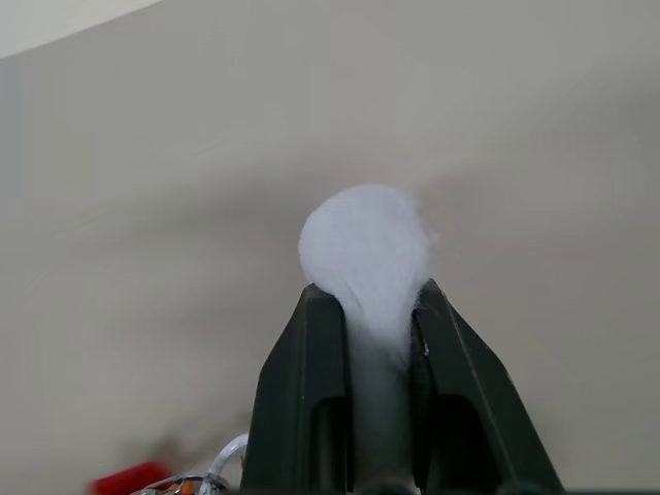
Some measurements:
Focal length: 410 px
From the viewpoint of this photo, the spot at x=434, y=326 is 2.6 inches away.
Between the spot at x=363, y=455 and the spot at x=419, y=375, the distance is 0.7 inches.
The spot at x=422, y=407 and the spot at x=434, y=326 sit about 0.5 inches from each other.
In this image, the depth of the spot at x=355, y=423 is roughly 2.7 inches.
